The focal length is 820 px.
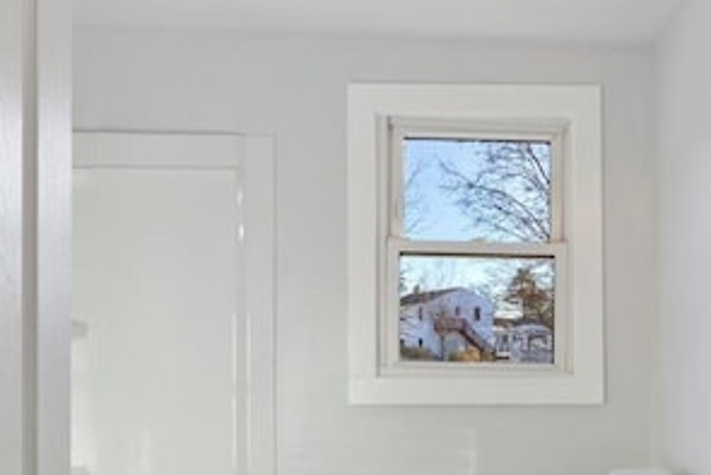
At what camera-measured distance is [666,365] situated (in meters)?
2.50

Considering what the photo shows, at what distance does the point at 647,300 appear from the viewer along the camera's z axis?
2716mm

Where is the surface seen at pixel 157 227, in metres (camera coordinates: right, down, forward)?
(-0.64, -0.02, 2.92)

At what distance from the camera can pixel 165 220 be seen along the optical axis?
292 centimetres

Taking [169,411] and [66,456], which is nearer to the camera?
[66,456]

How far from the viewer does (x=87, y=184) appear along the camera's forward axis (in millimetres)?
2946

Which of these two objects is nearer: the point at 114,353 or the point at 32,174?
the point at 32,174

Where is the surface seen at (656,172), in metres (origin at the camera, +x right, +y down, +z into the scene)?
(1.04, -0.23, 2.74)

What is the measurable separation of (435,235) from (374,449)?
0.78m

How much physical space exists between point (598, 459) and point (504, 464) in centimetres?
33

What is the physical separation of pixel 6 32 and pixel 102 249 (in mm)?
2177

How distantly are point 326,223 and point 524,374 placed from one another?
853 millimetres

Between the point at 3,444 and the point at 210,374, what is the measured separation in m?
2.09

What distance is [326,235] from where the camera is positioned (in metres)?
2.86

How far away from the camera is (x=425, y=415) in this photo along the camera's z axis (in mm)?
2740

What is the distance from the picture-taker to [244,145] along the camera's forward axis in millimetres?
2924

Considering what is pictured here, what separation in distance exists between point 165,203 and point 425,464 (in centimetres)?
124

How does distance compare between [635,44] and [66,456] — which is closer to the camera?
[66,456]

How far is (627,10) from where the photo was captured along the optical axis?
2.57 metres

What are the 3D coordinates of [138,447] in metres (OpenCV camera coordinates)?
(-0.71, 0.71, 2.82)

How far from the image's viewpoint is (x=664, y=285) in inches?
101
